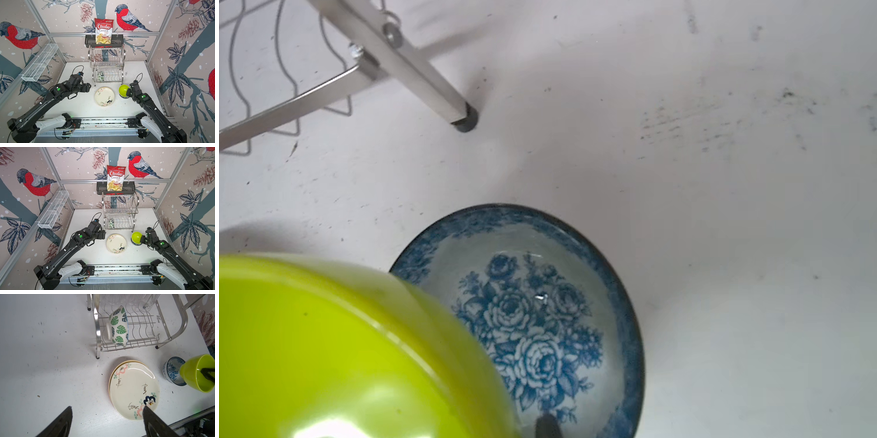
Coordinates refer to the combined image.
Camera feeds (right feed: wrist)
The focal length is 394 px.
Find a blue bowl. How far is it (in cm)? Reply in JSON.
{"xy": [546, 337], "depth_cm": 20.2}
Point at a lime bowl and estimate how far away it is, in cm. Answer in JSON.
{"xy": [237, 411], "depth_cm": 10.8}
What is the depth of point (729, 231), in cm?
19.2
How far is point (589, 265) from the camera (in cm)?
16.3
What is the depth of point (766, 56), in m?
0.20
